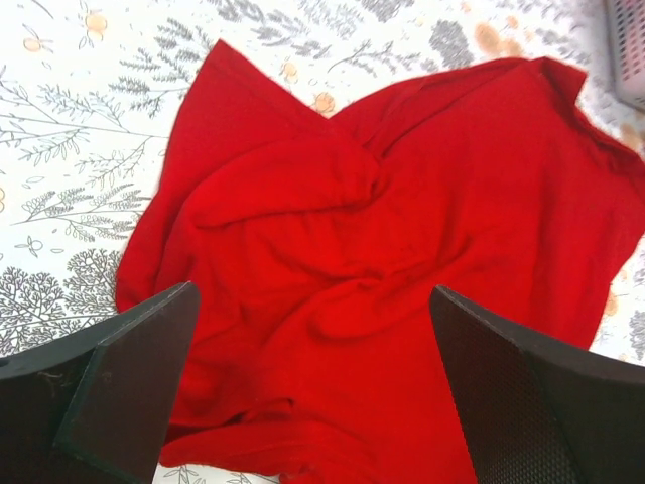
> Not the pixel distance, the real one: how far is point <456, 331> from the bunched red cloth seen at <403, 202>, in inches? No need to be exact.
approximately 9 in
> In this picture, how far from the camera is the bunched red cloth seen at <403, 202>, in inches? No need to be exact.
approximately 13 in
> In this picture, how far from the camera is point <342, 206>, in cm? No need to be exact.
approximately 30 cm
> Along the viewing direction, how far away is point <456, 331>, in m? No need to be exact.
approximately 0.12 m
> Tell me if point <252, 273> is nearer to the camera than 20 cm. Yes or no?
no
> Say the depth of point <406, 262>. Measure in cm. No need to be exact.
approximately 32 cm
